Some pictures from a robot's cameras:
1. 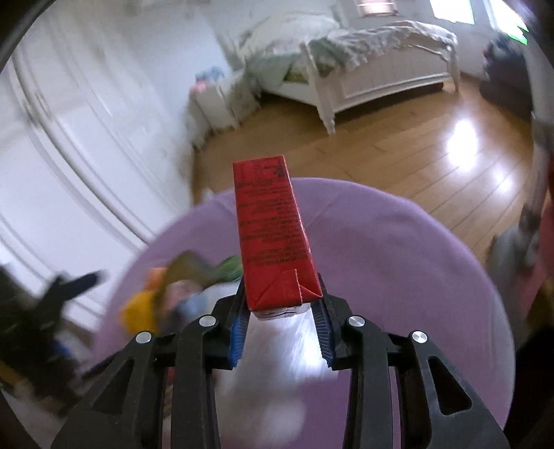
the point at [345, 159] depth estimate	125.7 cm
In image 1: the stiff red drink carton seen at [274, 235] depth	10.4 cm
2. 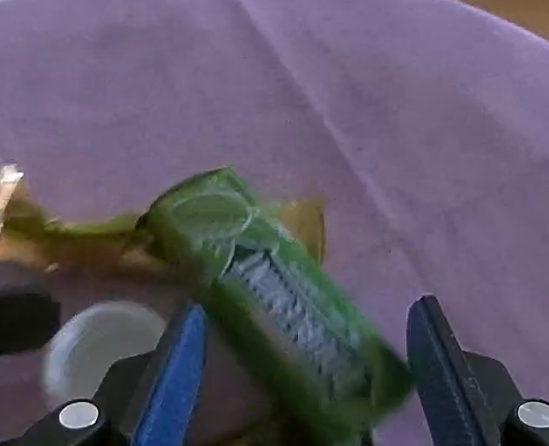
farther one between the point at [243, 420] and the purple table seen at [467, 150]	The purple table seen at [467, 150]
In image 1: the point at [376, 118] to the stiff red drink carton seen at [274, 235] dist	178.6 cm
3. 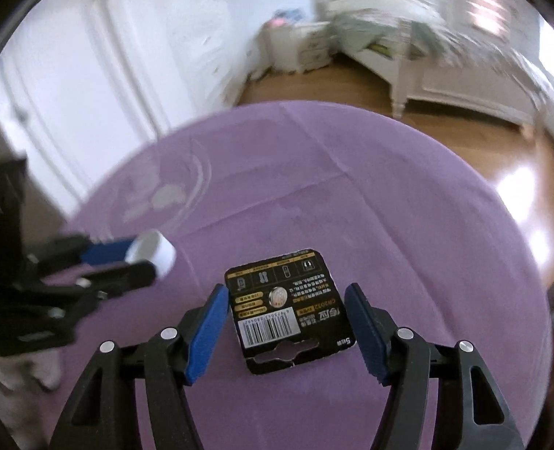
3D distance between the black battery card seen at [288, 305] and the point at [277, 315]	0.8 cm
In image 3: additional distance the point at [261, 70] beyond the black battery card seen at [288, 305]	207.5 cm
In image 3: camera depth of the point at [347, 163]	19.4 cm
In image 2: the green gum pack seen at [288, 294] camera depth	12.8 cm
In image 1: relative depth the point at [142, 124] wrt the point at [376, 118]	-31.3 cm
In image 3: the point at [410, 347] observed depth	6.0 cm
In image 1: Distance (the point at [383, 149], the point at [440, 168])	40.3 cm
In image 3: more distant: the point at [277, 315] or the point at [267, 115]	The point at [267, 115]
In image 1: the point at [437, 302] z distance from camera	13.8 cm
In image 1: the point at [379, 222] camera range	20.8 cm
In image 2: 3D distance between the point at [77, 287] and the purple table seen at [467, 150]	14.1 cm
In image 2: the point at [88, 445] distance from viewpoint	7.4 cm
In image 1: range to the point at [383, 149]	118.8 cm
